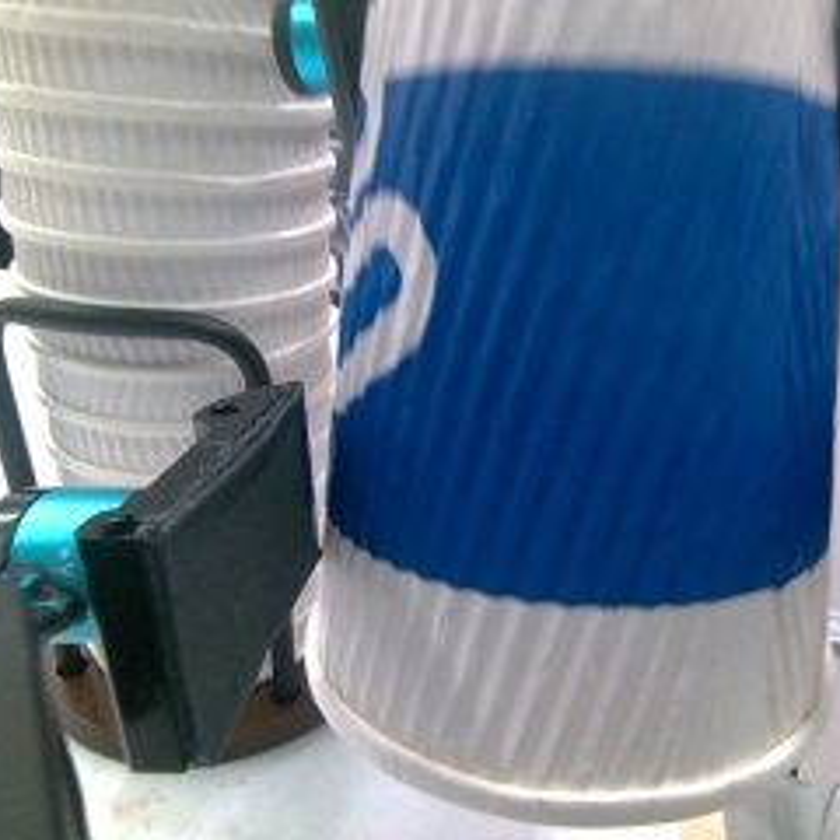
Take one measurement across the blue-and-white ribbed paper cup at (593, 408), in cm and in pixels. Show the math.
Real size ≈ 5.6 cm
Edge pixels: (338, 400), (832, 417)
Size in pixels = √((832 − 338)² + (417 − 400)²) = 494 px
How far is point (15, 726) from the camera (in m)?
0.047
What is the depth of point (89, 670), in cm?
21.5
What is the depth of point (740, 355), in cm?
7.6
